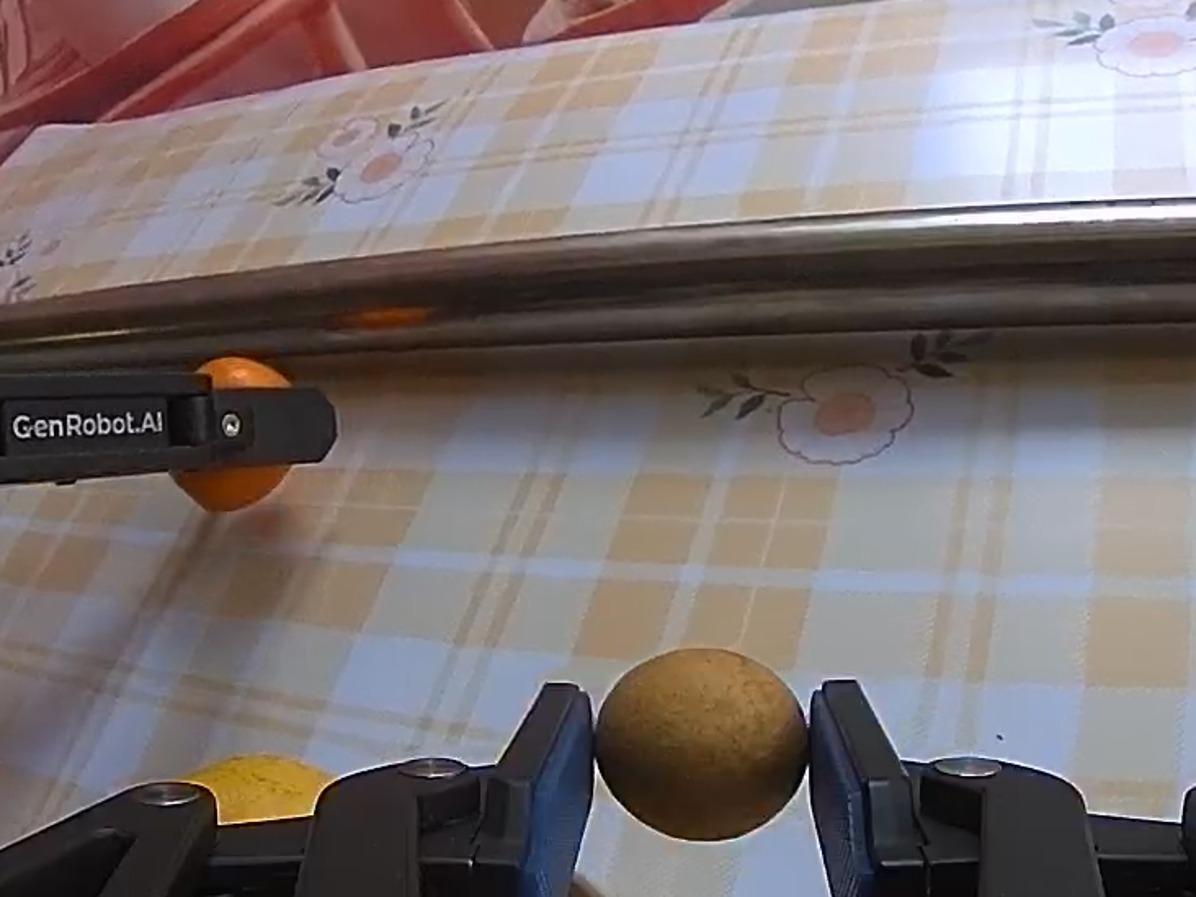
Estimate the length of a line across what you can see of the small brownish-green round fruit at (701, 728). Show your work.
Actual span ≈ 2.2 cm
Endpoints: (701, 647), (701, 840)
Span in the image = 840 - 647 = 193 px
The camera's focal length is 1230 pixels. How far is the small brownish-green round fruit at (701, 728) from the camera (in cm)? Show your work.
Depth = focal length × actual span / span in the image = 1230 × 2.2 / 193 = 14.0 cm
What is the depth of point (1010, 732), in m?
0.21
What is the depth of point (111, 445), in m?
0.21
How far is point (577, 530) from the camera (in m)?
0.28
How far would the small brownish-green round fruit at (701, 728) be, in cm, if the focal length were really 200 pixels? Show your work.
Depth = focal length × actual span / span in the image = 200 × 2.2 / 193 = 2.3 cm
